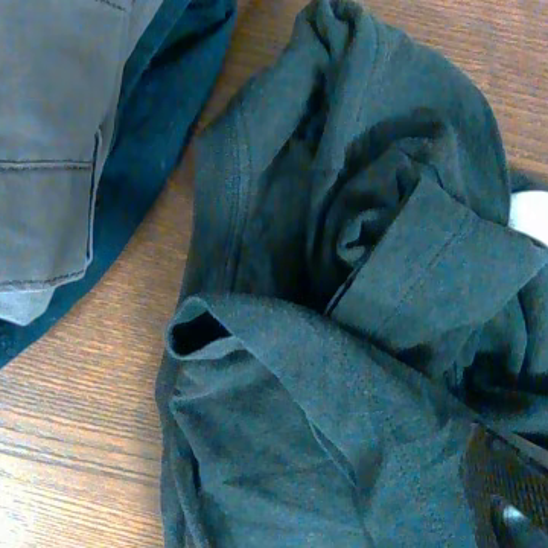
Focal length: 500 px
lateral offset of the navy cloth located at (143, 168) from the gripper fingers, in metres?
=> Left: 0.036 m
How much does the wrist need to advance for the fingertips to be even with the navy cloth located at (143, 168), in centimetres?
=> ~14.5 cm
